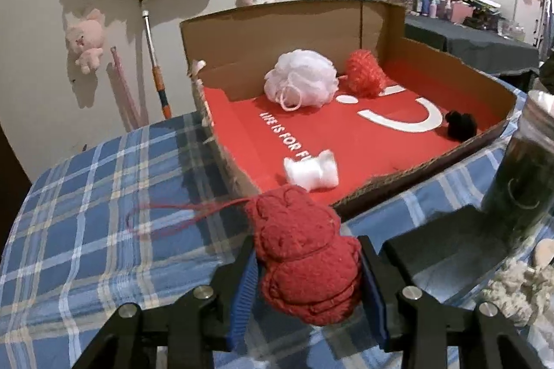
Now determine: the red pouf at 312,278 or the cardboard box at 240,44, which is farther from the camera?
The cardboard box

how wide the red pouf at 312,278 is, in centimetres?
Roughly 4.1 cm

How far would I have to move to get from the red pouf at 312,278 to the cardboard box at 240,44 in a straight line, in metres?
Roughly 0.330 m

